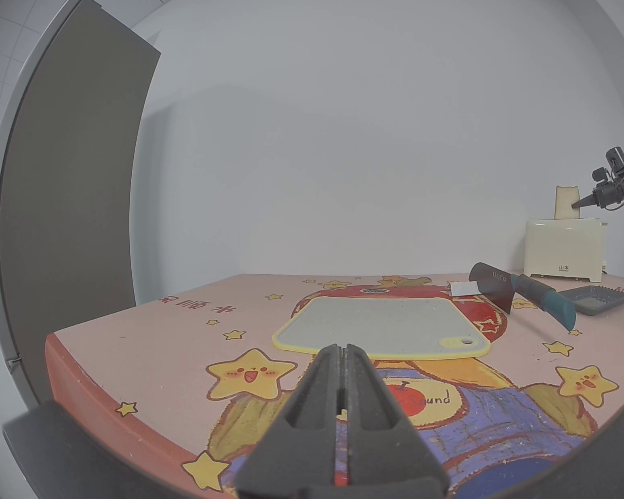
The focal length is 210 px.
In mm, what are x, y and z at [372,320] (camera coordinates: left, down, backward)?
(-84, 102, -284)

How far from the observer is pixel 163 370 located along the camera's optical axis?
173 mm

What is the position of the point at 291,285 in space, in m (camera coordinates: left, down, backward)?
(0.049, 0.090, -0.517)

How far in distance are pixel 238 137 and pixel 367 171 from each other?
47.0 cm

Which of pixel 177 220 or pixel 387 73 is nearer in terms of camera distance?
pixel 387 73

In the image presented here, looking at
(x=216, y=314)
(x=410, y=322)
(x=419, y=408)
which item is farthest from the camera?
(x=216, y=314)

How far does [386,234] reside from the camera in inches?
23.18

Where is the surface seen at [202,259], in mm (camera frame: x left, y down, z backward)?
(399, 38, -729)

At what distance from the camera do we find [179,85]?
75.1 centimetres

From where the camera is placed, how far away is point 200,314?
0.330 m

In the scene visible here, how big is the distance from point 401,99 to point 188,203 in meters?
0.839

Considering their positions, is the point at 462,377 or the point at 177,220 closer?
the point at 462,377

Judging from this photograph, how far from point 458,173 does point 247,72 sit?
0.868 meters

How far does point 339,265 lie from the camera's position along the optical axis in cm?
62.3

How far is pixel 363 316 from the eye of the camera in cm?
30.1

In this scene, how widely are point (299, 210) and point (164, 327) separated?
475mm

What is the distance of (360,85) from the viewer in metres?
0.580

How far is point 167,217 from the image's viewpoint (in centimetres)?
76.3

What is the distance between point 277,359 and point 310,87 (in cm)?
79.0

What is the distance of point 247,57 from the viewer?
66.9 cm

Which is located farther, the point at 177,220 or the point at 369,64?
the point at 177,220

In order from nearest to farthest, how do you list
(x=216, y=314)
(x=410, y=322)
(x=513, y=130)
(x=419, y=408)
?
(x=419, y=408) → (x=410, y=322) → (x=216, y=314) → (x=513, y=130)

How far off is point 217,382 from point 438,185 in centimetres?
67.8
